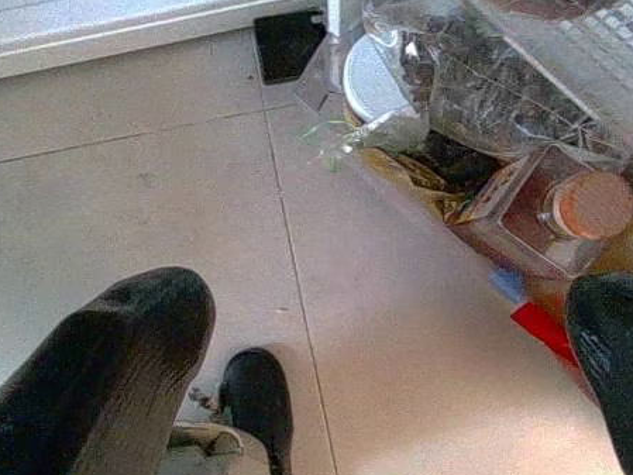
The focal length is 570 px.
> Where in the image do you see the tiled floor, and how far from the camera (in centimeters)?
column 114, row 209, 71.8 cm
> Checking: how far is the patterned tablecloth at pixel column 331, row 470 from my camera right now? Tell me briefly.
I can't answer that: there isn't a patterned tablecloth in the photo.
